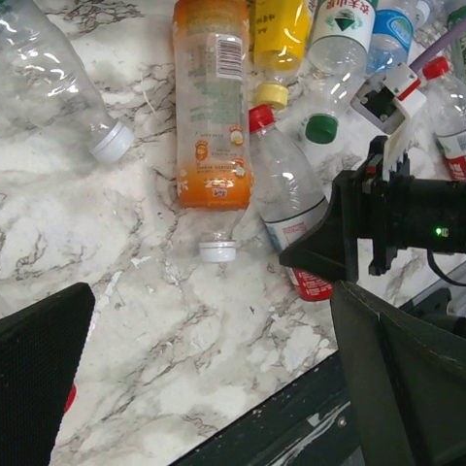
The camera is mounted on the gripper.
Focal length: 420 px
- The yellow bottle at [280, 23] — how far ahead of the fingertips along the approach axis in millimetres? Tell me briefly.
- The yellow bottle at [280, 23]: 325 mm.
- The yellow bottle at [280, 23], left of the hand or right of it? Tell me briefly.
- My answer: right.
